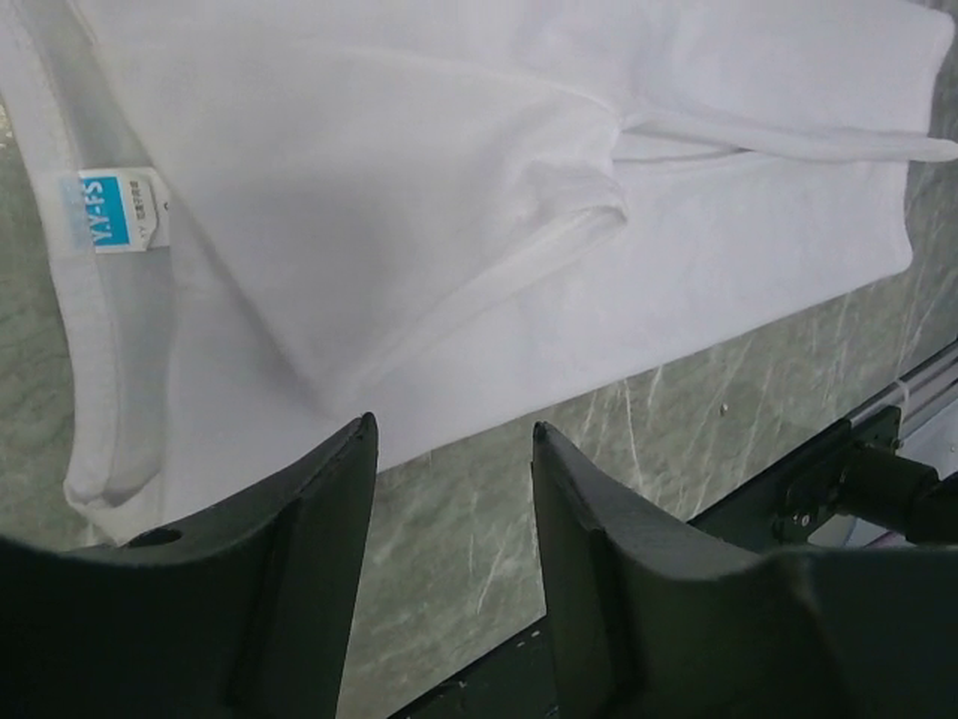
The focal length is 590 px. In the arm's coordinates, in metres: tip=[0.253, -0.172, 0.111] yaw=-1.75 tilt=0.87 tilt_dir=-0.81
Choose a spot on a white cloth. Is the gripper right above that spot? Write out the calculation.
White cloth: pixel (457, 216)
Where the gripper would land: (316, 362)
Gap right in the image ≈ 0.063 m
Gap up in the image ≈ 0.057 m
Image right, in the arm's axes = (cos(yaw), sin(yaw)) = (cos(-1.75), sin(-1.75)) = (-0.178, -0.984)
Image up, in the arm's axes = (-sin(yaw), cos(yaw)) = (0.984, -0.178)
Move = gap right · image right + gap up · image up = 0.063 · (-0.178, -0.984) + 0.057 · (0.984, -0.178) = (0.045, -0.072) m
New position = tip + move = (0.253, -0.172) + (0.045, -0.072) = (0.298, -0.244) m
Distance to move = √(0.045² + (-0.072)²) = 0.085 m
Lined up (within 0.02 m)? 0.085 ≥ 0.02, so no
